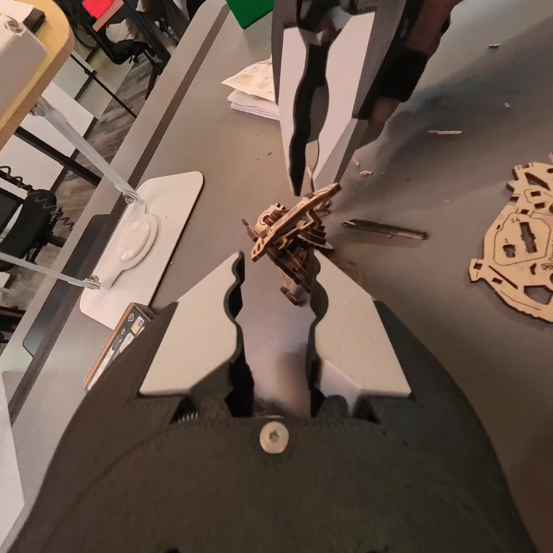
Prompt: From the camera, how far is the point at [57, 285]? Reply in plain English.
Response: The point at [57, 285] lies at roughly 413 millimeters from the camera.

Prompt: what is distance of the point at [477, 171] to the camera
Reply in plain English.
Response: The point at [477, 171] sits 151 millimeters from the camera.

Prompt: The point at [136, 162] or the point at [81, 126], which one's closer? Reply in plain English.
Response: Of the point at [81, 126] and the point at [136, 162], nearest the camera position is the point at [136, 162].

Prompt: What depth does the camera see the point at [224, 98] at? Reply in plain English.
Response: The camera's distance to the point at [224, 98] comes out to 367 millimeters.

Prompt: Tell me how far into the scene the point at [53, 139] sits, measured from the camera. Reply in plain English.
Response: The point at [53, 139] has a depth from the camera of 3310 millimeters.

